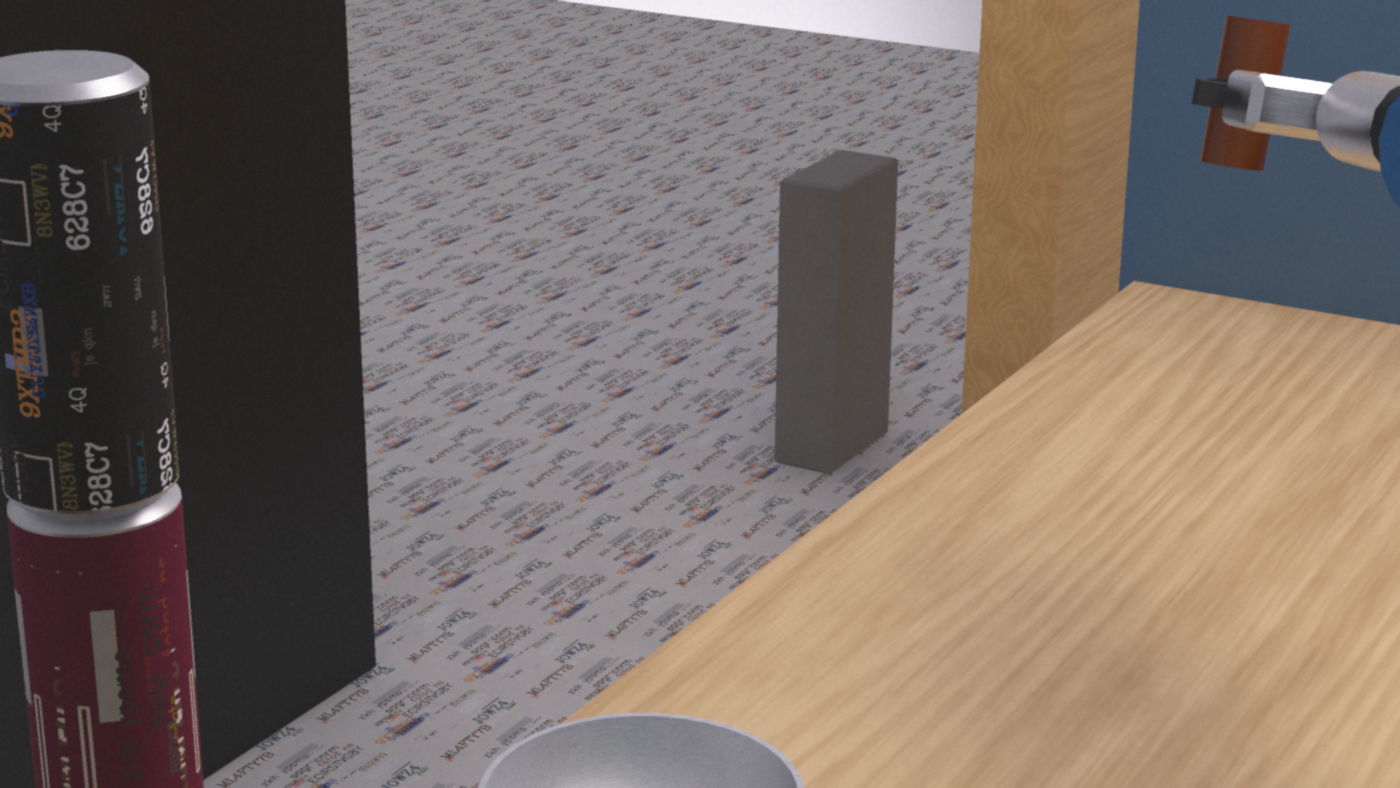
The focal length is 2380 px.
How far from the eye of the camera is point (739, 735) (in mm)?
1075

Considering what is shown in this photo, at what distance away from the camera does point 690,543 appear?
307.1cm

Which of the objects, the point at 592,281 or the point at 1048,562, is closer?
the point at 1048,562

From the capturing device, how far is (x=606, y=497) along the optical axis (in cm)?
321.0

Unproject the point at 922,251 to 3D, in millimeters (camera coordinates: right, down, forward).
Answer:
(398, -255, 4261)

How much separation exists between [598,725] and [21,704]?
129.4cm

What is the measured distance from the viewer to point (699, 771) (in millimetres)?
1085

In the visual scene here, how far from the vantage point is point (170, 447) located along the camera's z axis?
729 millimetres

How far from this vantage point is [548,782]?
1.073m

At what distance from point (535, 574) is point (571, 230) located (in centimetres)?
148.3

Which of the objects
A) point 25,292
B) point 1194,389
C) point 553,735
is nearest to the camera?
point 25,292

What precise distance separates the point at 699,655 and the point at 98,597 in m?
0.559

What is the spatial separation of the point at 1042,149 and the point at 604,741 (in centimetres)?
137.1

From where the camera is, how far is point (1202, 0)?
1754mm

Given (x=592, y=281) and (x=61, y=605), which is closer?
(x=61, y=605)

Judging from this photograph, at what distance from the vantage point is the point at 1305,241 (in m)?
1.771

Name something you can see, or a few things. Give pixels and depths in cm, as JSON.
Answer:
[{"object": "can", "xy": [82, 290], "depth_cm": 69.0}]

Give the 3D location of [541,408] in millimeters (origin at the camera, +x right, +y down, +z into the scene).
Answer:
(-234, 21, 3519)
